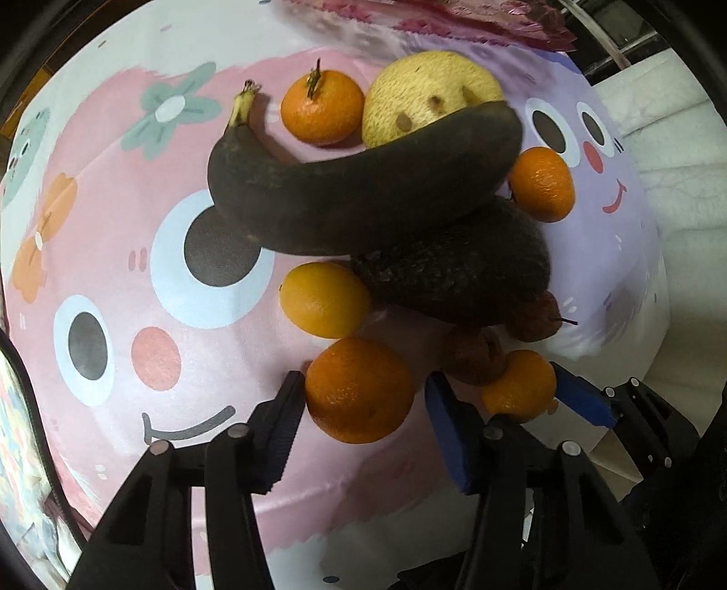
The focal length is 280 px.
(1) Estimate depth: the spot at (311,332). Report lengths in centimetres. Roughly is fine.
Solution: Close to 11 centimetres.
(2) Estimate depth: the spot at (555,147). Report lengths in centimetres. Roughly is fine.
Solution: Close to 15 centimetres.
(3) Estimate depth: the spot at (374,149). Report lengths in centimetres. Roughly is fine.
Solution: Close to 7 centimetres.
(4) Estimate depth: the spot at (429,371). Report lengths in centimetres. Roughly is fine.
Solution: Close to 14 centimetres.
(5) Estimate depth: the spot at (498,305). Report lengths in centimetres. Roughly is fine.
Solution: Close to 9 centimetres.
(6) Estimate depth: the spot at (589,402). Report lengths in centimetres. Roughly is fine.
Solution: Close to 11 centimetres.
